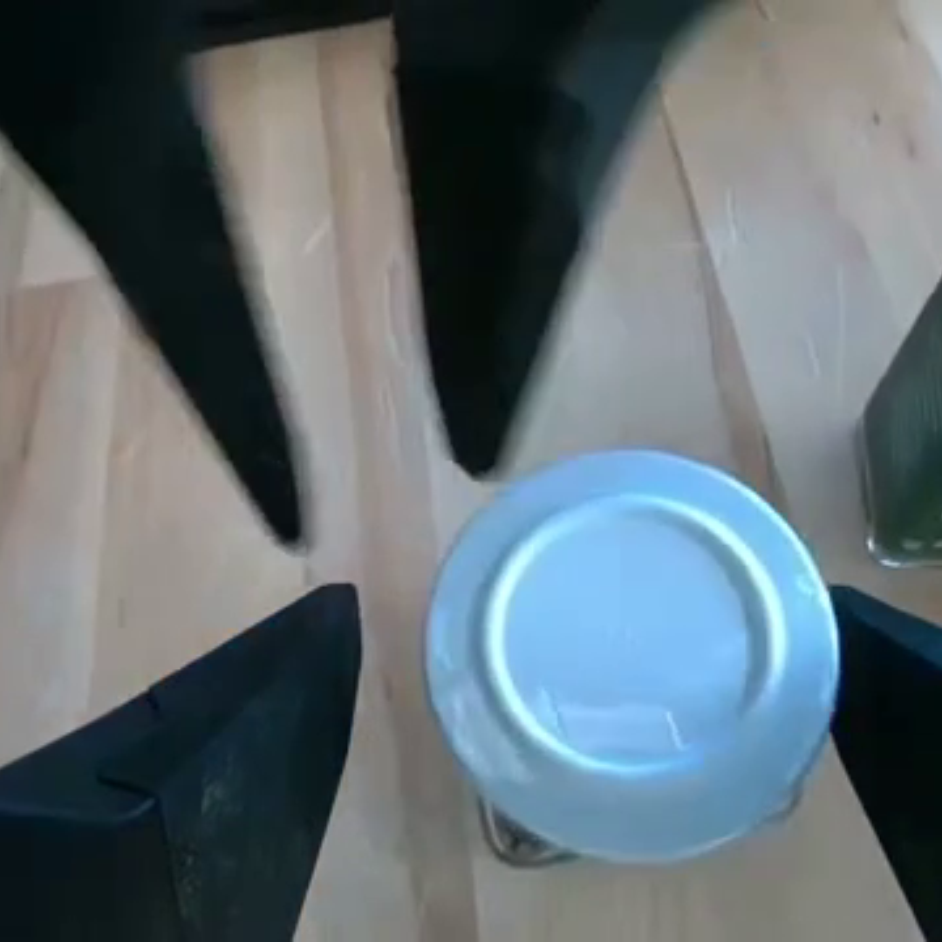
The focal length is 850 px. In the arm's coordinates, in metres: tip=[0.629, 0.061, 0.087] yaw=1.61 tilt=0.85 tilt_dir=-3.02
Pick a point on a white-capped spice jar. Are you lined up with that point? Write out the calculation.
White-capped spice jar: at (631, 652)
Going straight down, the gripper lands at: (592, 617)
Gap right in the image ≈ 0.004 m
Gap up in the image ≈ -0.009 m
Image right, in the arm's axes = (cos(yaw), sin(yaw)) = (cos(1.61), sin(1.61)) = (-0.039, 0.999)
Image up, in the arm's axes = (-sin(yaw), cos(yaw)) = (-0.999, -0.039)
Move = gap right × image right + gap up × image up = 0.004 × (-0.039, 0.999) + (-0.009) × (-0.999, -0.039) = (0.009, 0.004) m
Goal = tip + move = (0.629, 0.061) + (0.009, 0.004) = (0.638, 0.065) m
Distance to move = √(0.009² + 0.004²) = 0.010 m
Lined up (within 0.02 m)? 0.010 < 0.02, so yes
